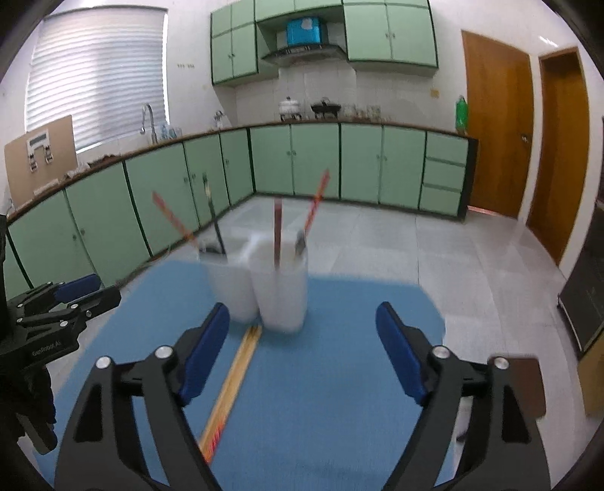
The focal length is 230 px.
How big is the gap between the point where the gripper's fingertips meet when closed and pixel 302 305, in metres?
0.191

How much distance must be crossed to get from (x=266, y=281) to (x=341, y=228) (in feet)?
4.806

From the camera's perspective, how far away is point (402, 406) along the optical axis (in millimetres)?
211

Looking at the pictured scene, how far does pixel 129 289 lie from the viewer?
1.137 metres

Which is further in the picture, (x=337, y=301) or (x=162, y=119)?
(x=162, y=119)

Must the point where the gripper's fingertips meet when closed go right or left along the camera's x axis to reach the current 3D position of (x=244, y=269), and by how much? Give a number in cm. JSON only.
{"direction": "left", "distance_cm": 7.5}

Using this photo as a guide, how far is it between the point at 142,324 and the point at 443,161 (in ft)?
6.708

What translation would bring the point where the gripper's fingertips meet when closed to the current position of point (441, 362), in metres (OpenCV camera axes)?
(0.048, 0.005, -0.065)

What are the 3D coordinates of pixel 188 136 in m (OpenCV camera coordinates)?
(-0.845, -0.813, 1.424)

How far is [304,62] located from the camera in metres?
1.904

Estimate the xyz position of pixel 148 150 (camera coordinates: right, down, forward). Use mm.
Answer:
(-990, -615, 1147)

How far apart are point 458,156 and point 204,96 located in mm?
2566

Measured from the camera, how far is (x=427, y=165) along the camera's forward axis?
63.52 inches

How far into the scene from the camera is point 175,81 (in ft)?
5.195

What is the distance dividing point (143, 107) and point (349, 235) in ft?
6.881

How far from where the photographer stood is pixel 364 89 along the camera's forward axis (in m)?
1.896

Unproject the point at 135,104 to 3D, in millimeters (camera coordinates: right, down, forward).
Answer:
(-1449, -1226, 1313)

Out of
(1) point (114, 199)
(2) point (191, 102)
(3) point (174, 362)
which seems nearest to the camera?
(3) point (174, 362)

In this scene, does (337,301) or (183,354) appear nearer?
(183,354)

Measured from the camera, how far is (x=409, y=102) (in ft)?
5.878

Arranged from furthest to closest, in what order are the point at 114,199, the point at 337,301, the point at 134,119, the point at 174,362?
the point at 134,119 → the point at 114,199 → the point at 337,301 → the point at 174,362

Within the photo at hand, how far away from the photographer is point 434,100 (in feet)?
5.452

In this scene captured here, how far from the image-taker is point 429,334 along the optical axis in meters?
0.301

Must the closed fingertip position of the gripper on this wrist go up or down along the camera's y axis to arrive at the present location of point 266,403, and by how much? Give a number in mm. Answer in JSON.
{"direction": "down", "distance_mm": 151}

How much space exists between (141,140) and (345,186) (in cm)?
189.0

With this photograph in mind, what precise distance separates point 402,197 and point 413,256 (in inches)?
28.38

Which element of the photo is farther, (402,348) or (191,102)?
(191,102)
